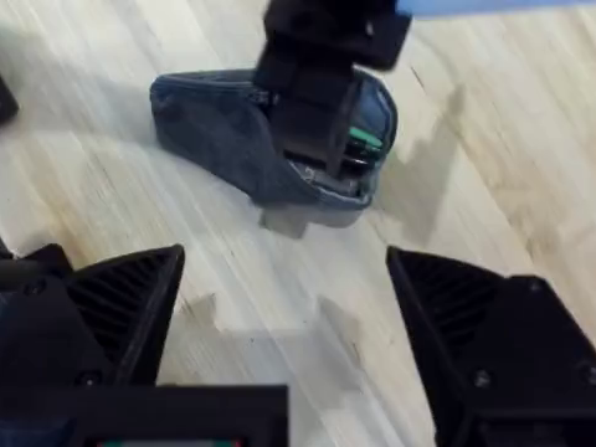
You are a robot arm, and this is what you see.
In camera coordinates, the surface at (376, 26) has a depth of 20.8 cm.
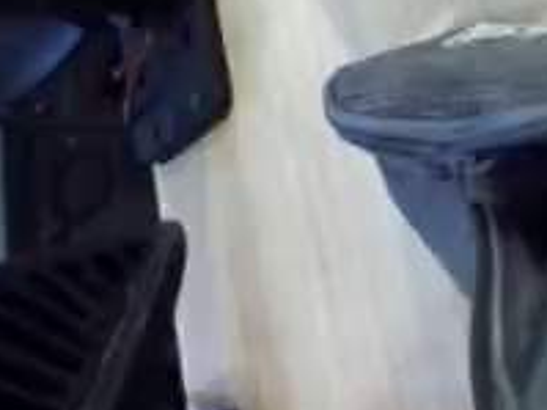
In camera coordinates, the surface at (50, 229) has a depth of 253.5 cm.
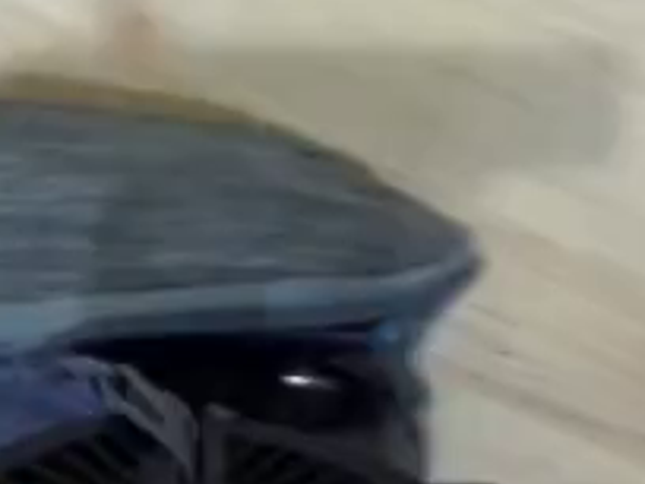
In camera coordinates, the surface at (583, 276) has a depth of 32.5 cm.
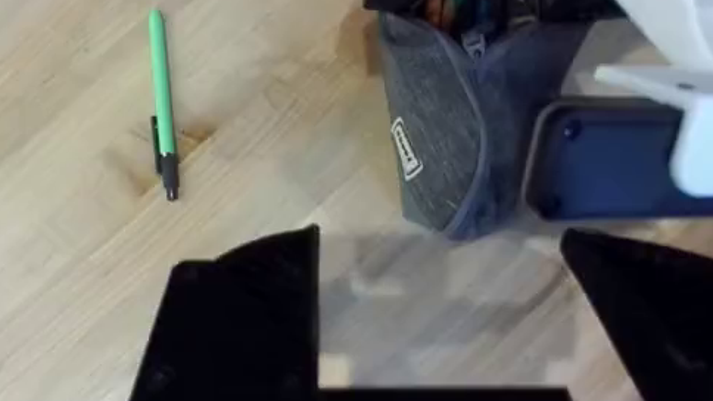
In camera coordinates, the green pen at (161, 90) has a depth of 38.2 cm.
